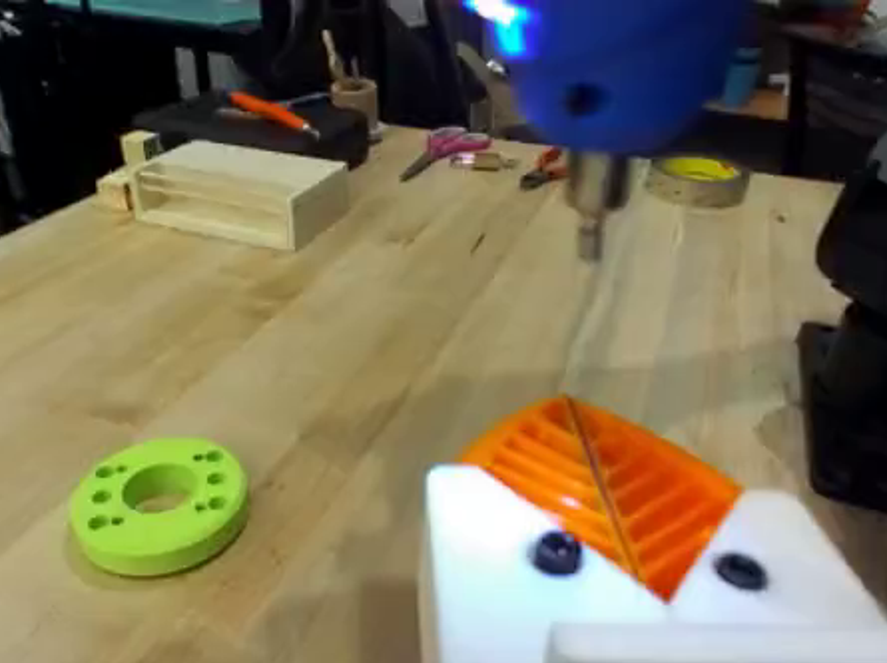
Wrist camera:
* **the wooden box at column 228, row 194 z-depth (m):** 0.688
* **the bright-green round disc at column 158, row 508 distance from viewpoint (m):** 0.388
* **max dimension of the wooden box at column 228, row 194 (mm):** 214
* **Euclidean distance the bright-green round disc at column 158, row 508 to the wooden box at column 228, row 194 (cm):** 38.5
